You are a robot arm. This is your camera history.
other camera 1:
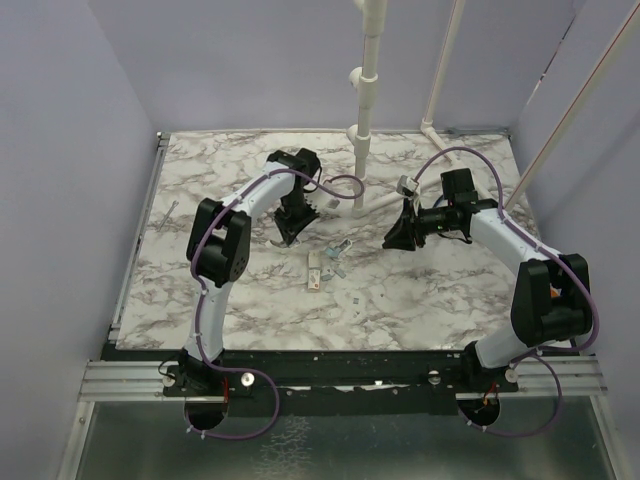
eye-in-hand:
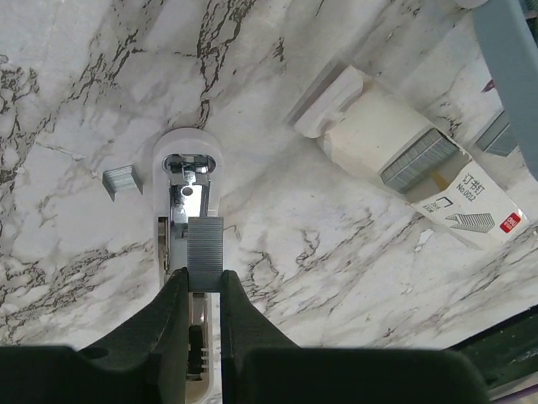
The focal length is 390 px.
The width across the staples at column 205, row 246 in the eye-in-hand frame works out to 1.2 centimetres.
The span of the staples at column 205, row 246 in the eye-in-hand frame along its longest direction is 2.7 centimetres.
